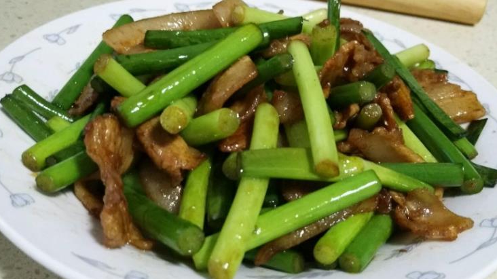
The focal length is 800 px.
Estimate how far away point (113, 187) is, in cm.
28.8
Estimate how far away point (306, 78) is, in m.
0.313
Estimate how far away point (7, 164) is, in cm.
29.9
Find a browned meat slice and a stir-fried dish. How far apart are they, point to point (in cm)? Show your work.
Browned meat slice: pixel (111, 170), depth ≈ 29.3 cm
Stir-fried dish: pixel (259, 138), depth ≈ 30.6 cm
Offset across the image ≈ 5.5 cm
Depth offset = 30.6 − 29.3 = 1.3 cm
Straight-line distance = √(offset across the image² + depth offset²) = √(5.5² + 1.3²) = 5.7 cm
